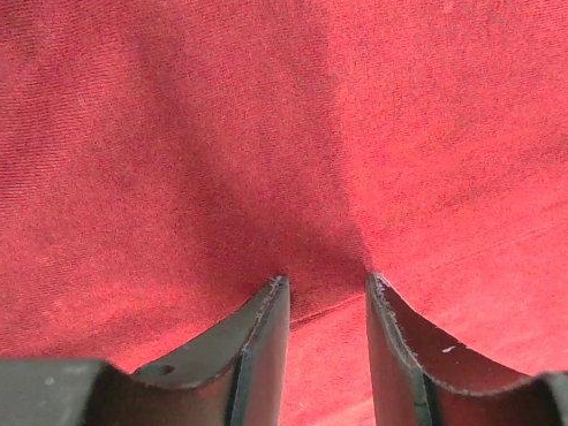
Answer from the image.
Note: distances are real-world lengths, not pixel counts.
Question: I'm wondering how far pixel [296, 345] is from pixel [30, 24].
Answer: Looks like 12.5 centimeters.

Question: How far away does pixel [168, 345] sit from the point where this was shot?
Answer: It's 15.3 centimeters away.

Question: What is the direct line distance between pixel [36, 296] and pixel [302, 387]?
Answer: approx 9.9 centimeters

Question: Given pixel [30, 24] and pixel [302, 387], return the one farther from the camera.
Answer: I'd go with pixel [302, 387].

